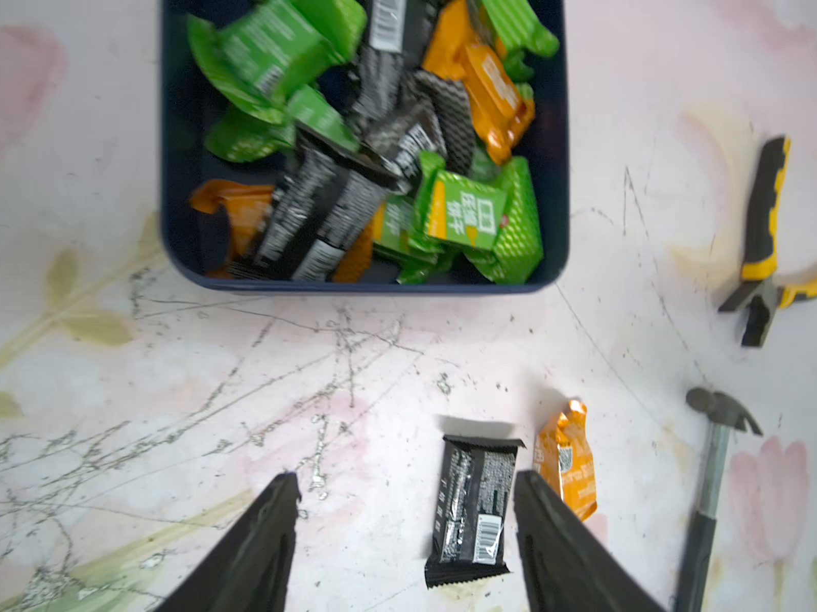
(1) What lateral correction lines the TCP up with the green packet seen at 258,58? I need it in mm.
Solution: 72 mm left.
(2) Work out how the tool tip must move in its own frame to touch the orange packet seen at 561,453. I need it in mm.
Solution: 92 mm right, then 81 mm down, then 80 mm forward.
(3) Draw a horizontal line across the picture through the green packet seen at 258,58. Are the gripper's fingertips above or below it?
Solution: Below.
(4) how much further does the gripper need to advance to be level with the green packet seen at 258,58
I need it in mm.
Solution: Roughly 137 mm.
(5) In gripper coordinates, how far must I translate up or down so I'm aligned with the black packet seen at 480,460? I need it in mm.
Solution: 86 mm down.
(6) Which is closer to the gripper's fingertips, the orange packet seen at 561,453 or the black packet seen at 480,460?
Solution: The black packet.
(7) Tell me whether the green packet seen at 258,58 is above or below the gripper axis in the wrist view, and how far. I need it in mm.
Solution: 110 mm up.
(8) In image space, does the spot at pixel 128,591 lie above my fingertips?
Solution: No.
